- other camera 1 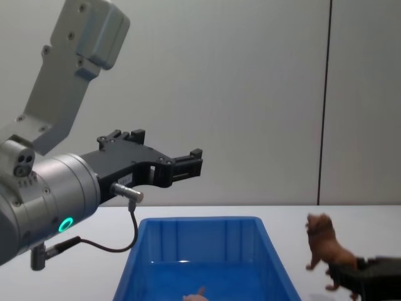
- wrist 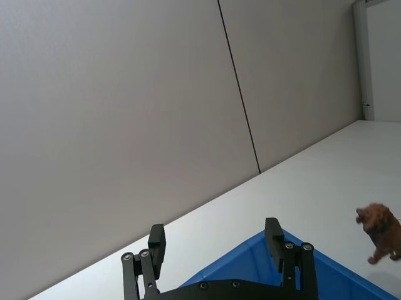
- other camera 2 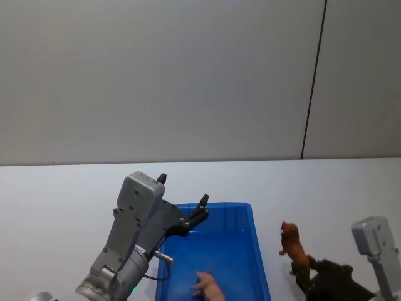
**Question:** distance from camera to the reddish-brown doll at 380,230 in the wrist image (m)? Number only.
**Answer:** 0.251

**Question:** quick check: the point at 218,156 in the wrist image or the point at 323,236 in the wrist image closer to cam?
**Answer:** point at 323,236 in the wrist image

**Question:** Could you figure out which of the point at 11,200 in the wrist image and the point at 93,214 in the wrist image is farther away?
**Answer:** point at 93,214 in the wrist image

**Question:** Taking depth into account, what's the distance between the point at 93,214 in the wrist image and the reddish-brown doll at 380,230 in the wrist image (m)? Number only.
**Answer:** 0.464

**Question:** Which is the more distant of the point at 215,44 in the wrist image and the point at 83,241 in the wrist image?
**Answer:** point at 215,44 in the wrist image

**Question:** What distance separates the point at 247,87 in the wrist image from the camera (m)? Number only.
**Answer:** 0.612

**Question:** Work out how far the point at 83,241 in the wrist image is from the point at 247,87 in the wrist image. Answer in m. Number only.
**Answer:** 0.500

